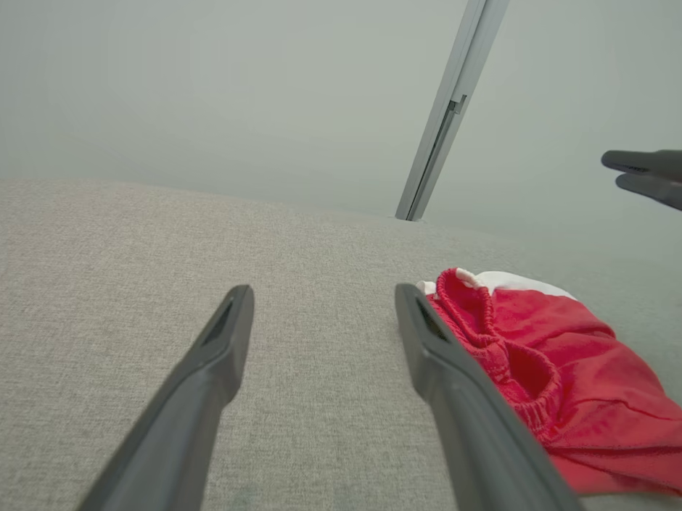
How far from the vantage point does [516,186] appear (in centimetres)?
75.4

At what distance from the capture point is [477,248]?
16.51 inches

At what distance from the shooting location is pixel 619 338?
32.1 cm

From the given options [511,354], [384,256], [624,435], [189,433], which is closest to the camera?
[189,433]

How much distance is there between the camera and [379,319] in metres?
0.270

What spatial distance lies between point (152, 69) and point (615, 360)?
2.181 ft

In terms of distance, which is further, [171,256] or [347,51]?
[347,51]

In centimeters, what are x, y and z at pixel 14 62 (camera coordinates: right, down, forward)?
(-49.3, -29.2, 49.6)

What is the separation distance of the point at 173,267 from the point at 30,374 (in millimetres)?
113

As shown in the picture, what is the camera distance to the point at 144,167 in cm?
62.5

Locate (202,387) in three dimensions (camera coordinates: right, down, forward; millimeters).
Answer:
(-28, 27, 72)

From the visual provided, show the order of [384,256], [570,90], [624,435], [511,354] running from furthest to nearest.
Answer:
[570,90], [384,256], [511,354], [624,435]

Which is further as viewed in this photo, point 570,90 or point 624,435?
point 570,90

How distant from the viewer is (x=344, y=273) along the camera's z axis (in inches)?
12.30

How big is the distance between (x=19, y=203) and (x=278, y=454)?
0.335 metres

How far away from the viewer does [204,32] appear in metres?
0.524

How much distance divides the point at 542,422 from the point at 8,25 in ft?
2.515

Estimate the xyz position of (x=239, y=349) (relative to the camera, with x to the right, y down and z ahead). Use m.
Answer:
(-0.025, 0.023, 0.087)

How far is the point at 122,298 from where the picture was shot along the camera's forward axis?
9.27 inches

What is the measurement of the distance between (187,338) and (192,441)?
0.170 metres

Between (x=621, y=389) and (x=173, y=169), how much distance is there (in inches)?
26.57

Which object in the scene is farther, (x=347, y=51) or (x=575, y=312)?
(x=347, y=51)

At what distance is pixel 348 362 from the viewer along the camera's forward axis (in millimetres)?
231
